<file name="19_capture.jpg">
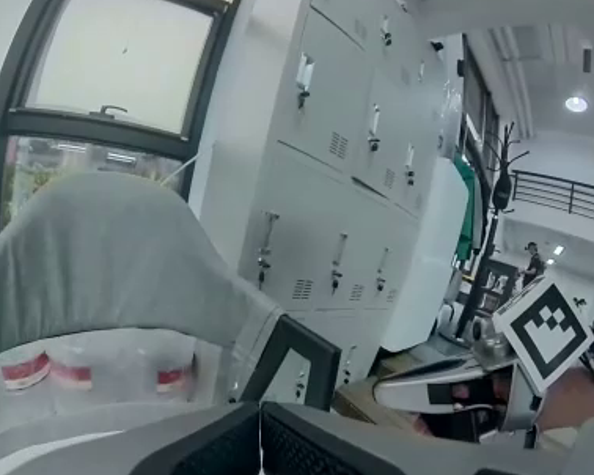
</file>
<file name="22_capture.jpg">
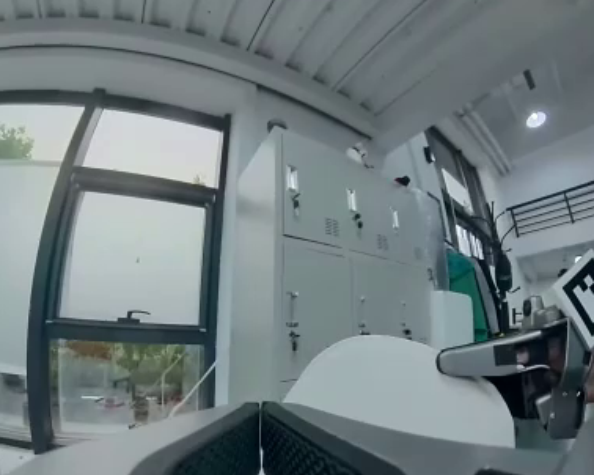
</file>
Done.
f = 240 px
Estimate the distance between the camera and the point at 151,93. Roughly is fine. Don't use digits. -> One hundred forty-six centimetres
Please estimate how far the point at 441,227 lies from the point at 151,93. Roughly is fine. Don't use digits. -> Two hundred twenty-two centimetres
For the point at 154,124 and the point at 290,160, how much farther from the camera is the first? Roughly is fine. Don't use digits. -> Sixty centimetres
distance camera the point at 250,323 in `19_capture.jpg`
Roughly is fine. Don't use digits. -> Thirty-six centimetres
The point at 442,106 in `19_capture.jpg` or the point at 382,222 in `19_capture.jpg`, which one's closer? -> The point at 382,222 in `19_capture.jpg`
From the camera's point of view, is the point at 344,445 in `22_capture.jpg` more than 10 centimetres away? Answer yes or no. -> No
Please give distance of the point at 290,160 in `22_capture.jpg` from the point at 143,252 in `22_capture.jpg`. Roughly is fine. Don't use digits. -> Ninety-five centimetres
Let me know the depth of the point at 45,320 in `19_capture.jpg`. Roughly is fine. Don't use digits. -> Twenty-three centimetres
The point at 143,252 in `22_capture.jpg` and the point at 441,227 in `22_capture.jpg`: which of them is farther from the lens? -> The point at 441,227 in `22_capture.jpg`
